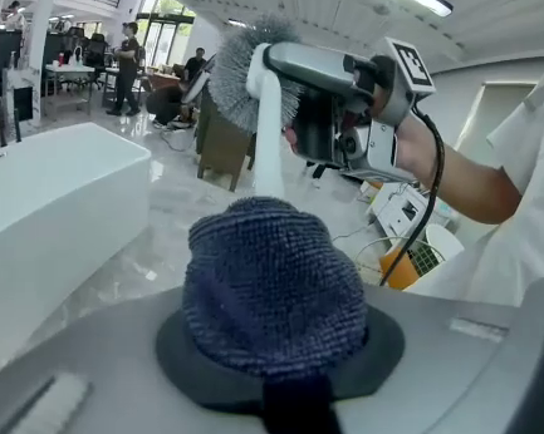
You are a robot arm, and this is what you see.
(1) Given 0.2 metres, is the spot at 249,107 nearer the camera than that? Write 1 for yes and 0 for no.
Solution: 1
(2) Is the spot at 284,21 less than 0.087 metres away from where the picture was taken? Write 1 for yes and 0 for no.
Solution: 0
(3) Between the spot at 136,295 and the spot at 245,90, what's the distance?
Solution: Approx. 0.822 metres.
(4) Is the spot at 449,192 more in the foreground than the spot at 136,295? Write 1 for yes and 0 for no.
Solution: 1
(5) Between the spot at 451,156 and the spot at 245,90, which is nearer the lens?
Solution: The spot at 245,90.
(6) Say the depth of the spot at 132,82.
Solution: Approx. 1.938 metres.
